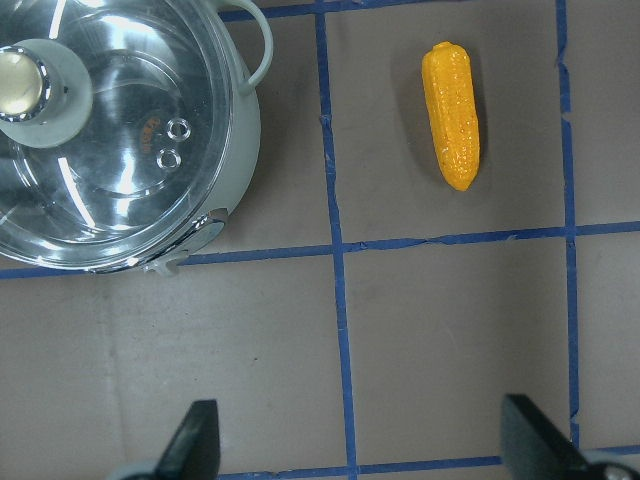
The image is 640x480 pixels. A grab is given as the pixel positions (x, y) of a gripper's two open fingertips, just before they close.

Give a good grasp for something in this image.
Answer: [[417, 125], [480, 114]]

